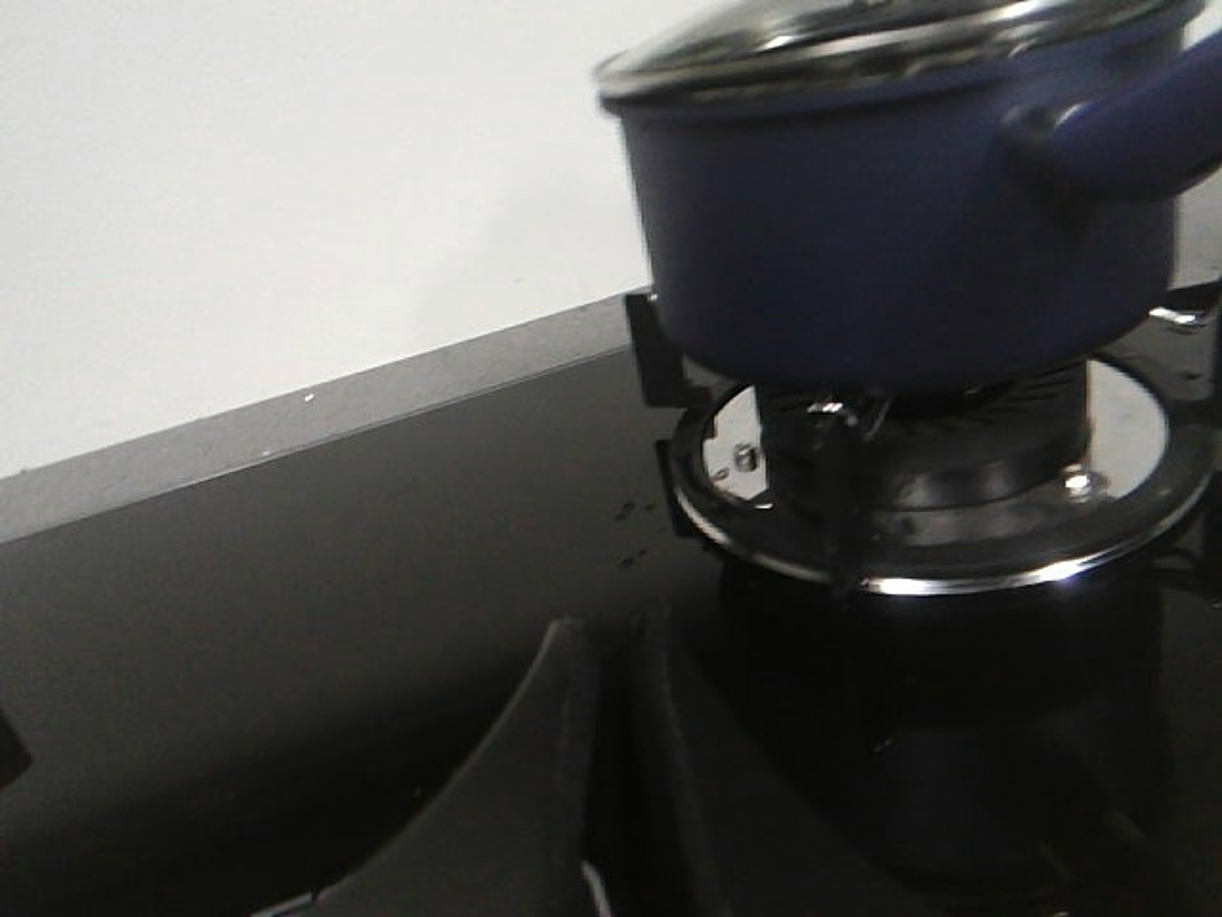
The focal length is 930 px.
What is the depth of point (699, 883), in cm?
6.0
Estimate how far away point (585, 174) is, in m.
0.538
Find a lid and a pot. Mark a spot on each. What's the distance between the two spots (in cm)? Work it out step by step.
Lid: pixel (919, 42), depth ≈ 20.6 cm
Pot: pixel (902, 195), depth ≈ 22.4 cm
Offset in the image plane ≈ 2.9 cm
Depth offset = 22.4 − 20.6 = 1.8 cm
Distance = √(offset in the image plane² + depth offset²) = √(2.9² + 1.8²) = 3.4 cm
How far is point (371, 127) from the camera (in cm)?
49.9
